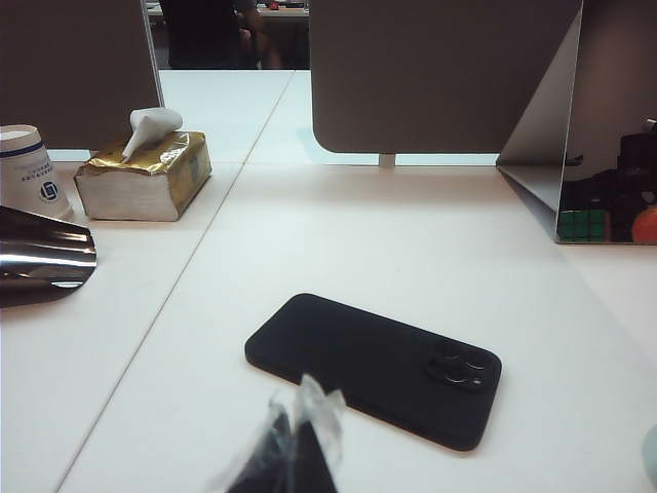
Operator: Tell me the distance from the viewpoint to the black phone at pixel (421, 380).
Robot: Approx. 0.292 metres
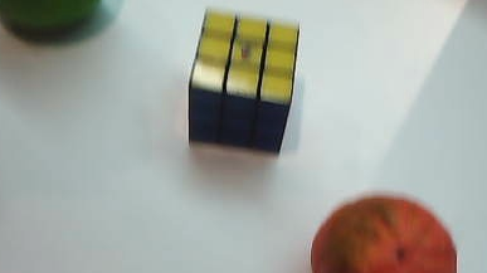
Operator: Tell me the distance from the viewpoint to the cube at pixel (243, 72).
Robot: Approx. 0.319 metres
